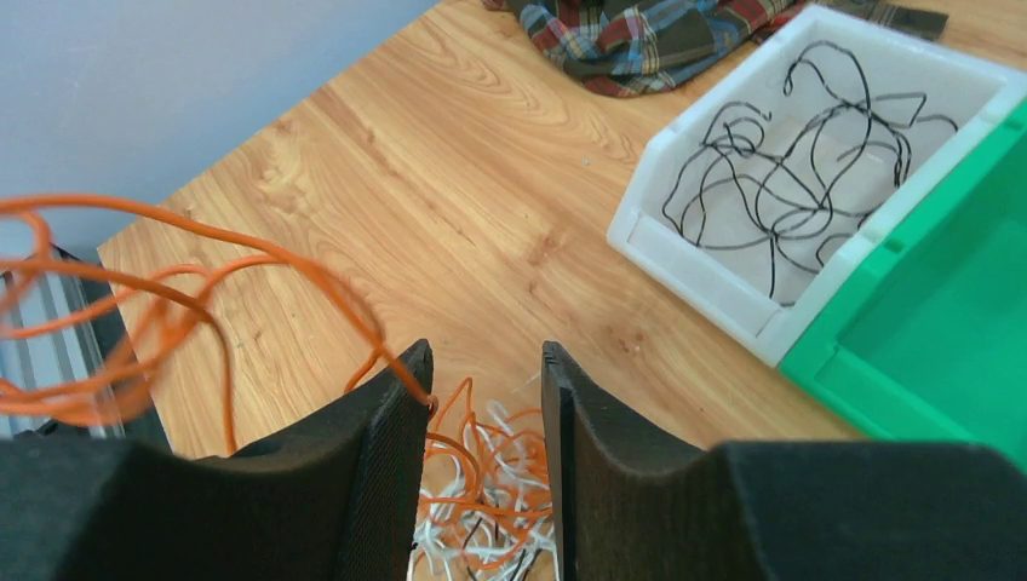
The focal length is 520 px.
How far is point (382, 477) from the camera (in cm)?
8.7
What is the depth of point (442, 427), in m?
0.317
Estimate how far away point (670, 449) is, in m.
0.074
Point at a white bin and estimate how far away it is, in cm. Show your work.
Pixel: (715, 275)
Edge pixels: (675, 293), (914, 37)
Apparent span = √((914 - 675)² + (293 - 37)²) = 350 px
Physical span ≈ 18.6 cm
Depth = focal length × physical span / apparent span = 520 × 18.6 / 350 = 27.6 cm
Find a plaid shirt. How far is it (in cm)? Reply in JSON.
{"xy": [629, 45], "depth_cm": 41.9}
